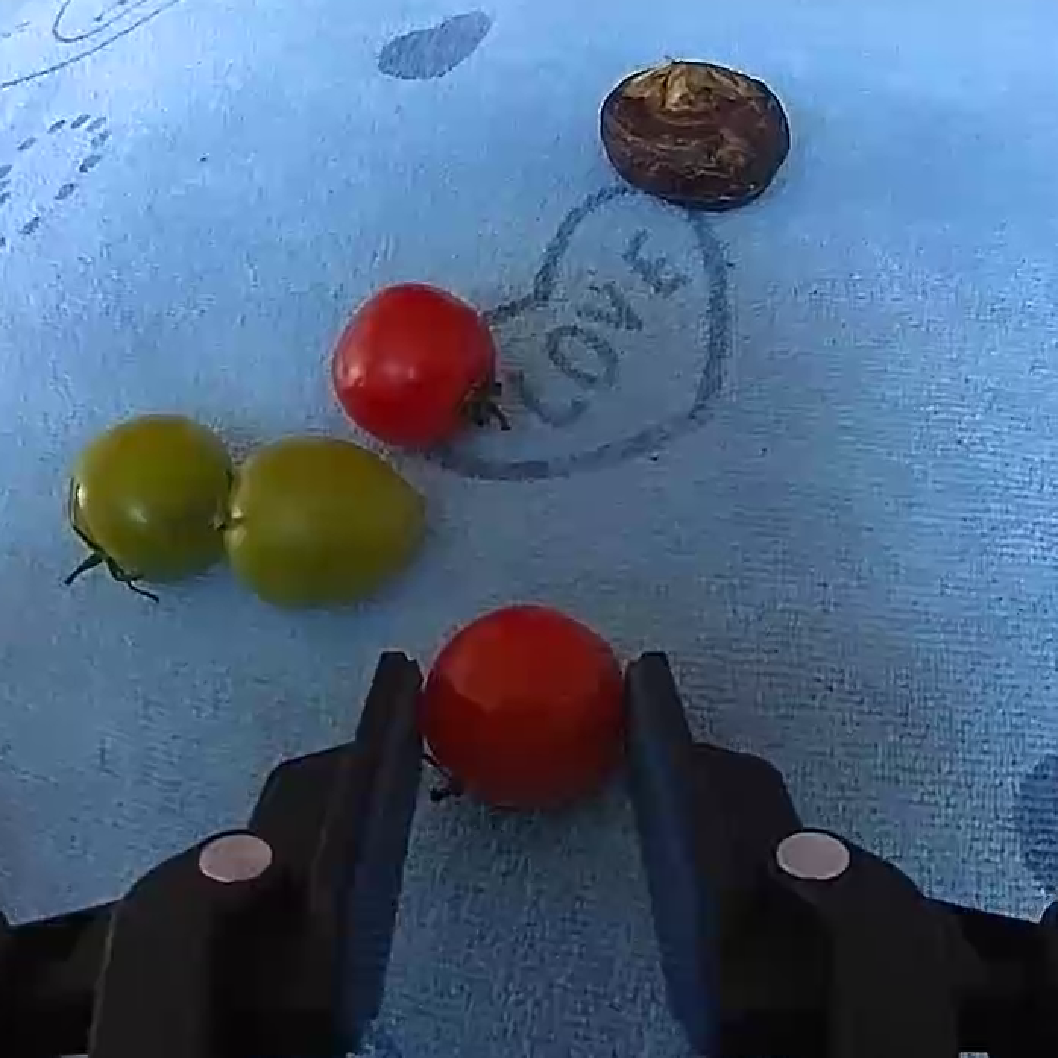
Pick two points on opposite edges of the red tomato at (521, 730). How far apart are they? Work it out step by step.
True size ≈ 2.7 cm
Endpoints: (521, 604), (521, 809)
Apparent size = 809 - 604 = 205 px
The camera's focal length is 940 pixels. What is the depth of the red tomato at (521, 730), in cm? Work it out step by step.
Depth = focal length · true size / apparent size = 940 · 2.7 / 205 = 12.4 cm
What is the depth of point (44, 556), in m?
0.169
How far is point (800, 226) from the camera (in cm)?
18.8
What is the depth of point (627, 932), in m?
0.115
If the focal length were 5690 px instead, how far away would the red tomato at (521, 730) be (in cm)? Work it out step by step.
Depth = focal length · true size / apparent size = 5690 · 2.7 / 205 = 74.9 cm
